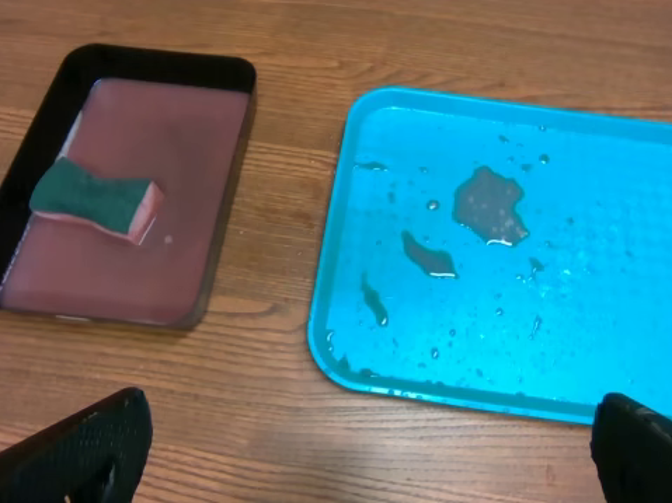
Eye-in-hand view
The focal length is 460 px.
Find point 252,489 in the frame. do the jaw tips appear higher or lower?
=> The jaw tips are higher in the frame.
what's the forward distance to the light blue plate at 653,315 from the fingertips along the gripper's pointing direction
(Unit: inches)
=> 10in in the pointing direction.
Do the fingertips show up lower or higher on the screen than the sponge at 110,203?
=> The fingertips are lower in the image.
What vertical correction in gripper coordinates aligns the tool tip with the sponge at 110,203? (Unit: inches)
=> The up/down offset of the sponge at 110,203 from the tool axis, in the tool frame, is 2in down.
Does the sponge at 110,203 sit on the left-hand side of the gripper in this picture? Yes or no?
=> Yes
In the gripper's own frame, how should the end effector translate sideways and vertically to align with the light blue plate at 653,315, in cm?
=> Move the gripper 24cm to the right and 15cm down.
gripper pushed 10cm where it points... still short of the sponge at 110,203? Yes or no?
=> Yes
